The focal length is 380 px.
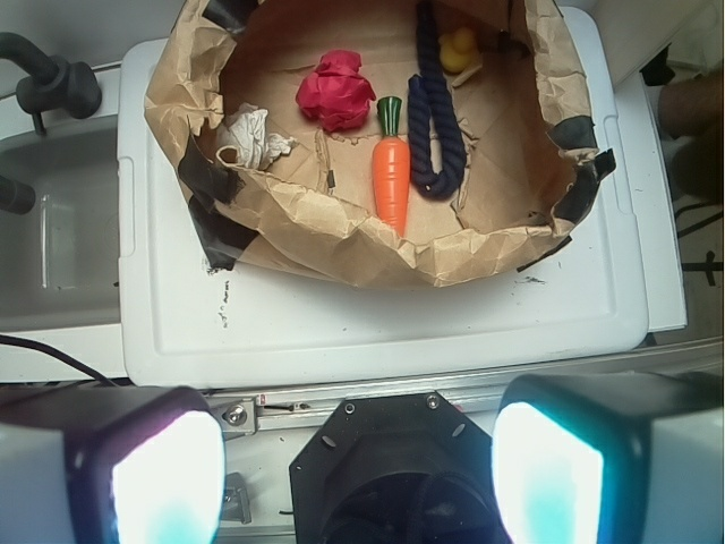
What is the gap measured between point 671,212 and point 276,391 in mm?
349

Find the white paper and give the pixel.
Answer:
(253,138)

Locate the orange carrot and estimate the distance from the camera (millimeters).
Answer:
(391, 181), 275 millimeters

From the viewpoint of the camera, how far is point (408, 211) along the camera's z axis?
0.290m

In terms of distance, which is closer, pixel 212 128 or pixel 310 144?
pixel 212 128

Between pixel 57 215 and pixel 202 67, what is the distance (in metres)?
0.225

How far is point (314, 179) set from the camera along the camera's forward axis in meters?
0.291

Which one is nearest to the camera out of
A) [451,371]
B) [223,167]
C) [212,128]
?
[223,167]

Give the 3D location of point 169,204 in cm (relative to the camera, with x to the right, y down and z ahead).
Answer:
(-14.2, -5.9, 29.8)

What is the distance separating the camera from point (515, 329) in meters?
0.280

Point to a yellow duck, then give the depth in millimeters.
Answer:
(457, 51), 285 millimeters

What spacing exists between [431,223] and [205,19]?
0.199 metres

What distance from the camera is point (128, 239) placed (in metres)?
0.296

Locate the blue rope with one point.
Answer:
(431, 125)

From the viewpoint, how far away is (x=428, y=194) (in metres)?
0.284

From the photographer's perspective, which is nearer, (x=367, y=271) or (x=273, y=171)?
(x=367, y=271)

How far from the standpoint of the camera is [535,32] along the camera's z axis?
0.194 m

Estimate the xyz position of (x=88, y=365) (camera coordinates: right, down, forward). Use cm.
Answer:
(-21.1, 7.3, 29.6)

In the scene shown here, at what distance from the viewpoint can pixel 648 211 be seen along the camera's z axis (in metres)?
0.285

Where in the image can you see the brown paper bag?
[341,234]

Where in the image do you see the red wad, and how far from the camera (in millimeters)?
(335, 88), 258 millimeters

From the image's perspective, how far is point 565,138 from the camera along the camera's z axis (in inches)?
7.41

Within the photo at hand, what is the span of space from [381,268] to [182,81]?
0.497 ft
